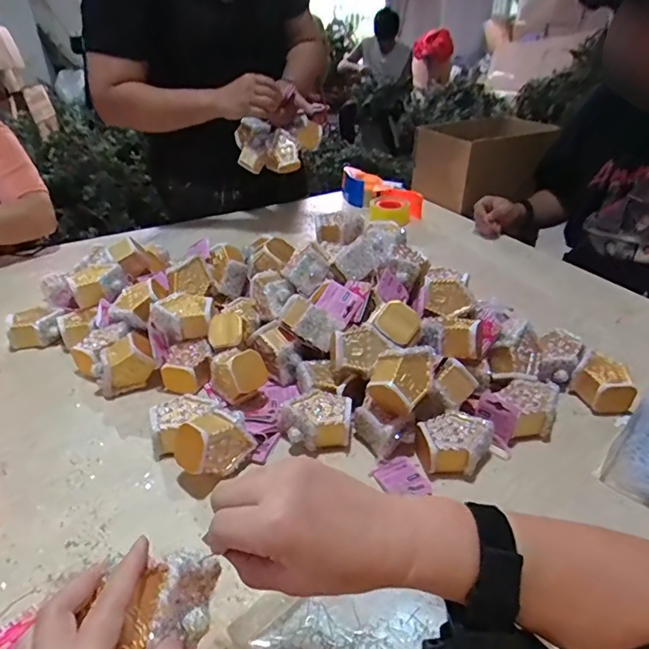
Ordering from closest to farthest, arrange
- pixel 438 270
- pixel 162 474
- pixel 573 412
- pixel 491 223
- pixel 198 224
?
pixel 162 474 → pixel 573 412 → pixel 438 270 → pixel 491 223 → pixel 198 224

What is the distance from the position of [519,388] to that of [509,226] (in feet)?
2.140

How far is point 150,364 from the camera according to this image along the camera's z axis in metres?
0.655

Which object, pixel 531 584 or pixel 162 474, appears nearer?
pixel 531 584

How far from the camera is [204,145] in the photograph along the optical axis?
1.132 metres

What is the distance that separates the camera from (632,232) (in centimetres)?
100.6

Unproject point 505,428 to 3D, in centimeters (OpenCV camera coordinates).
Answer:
(21.5, 12.3, 57.5)

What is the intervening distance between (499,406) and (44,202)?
98.5cm

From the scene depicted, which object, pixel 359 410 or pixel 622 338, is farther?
pixel 622 338

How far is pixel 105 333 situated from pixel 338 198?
0.790 meters

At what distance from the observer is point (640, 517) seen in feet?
1.685

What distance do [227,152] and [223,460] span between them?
0.846 meters

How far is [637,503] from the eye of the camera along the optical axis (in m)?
0.520

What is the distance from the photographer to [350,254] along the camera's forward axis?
2.272 ft

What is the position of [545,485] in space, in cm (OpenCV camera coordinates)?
(25.8, 18.7, 56.5)

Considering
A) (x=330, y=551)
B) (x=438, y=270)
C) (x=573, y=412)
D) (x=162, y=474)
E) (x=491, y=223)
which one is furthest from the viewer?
(x=491, y=223)

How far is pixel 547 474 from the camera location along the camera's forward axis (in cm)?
57.5

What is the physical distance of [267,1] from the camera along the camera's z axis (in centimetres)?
113.4

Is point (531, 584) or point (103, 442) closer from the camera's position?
point (531, 584)

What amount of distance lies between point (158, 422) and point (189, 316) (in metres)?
0.165

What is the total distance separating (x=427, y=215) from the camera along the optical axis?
46.48 inches

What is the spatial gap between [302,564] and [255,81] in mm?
891

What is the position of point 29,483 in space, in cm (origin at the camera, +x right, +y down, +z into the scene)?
(-33.0, 17.7, 54.3)
